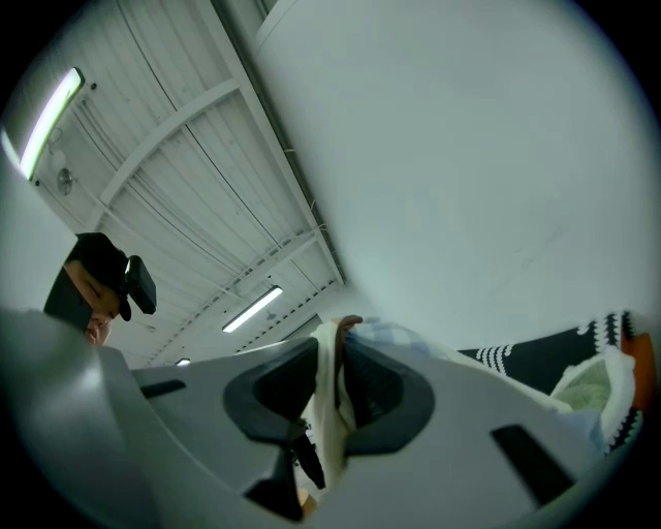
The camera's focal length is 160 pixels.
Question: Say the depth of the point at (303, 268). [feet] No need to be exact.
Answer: 8

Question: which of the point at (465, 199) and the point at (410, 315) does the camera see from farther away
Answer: point at (410, 315)

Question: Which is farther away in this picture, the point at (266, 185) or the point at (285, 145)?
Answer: point at (266, 185)

